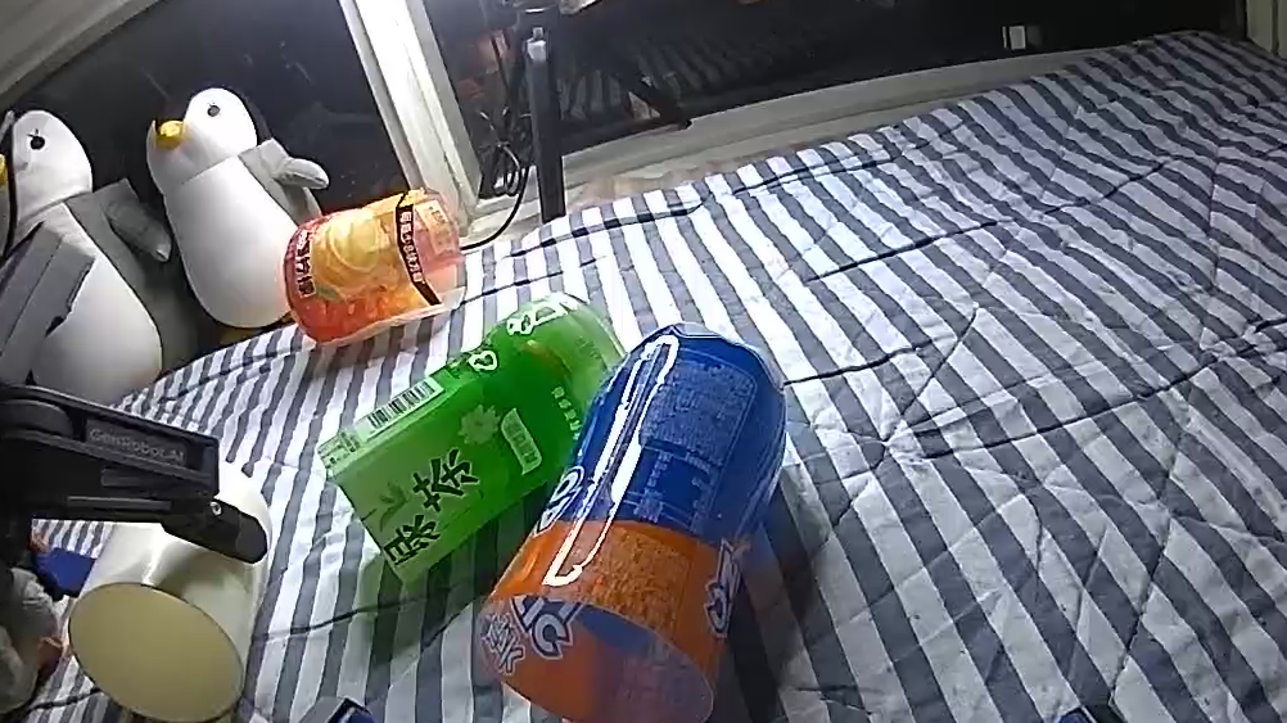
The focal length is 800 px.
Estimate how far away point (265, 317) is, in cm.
56.7
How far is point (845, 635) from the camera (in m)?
0.231
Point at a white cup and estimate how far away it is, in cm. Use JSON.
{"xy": [161, 619], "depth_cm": 22.8}
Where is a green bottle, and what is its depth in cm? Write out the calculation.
Position in the image: (482, 434)
Endpoints: (359, 517), (616, 342)
Size in the image = sqrt((616 - 359)**2 + (517 - 342)**2) = 311 px
Real size ~ 11.5 cm
Distance from the camera = focal length * real size / size in the image = 800 * 11.5 / 311 = 29.6 cm
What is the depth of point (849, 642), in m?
0.229
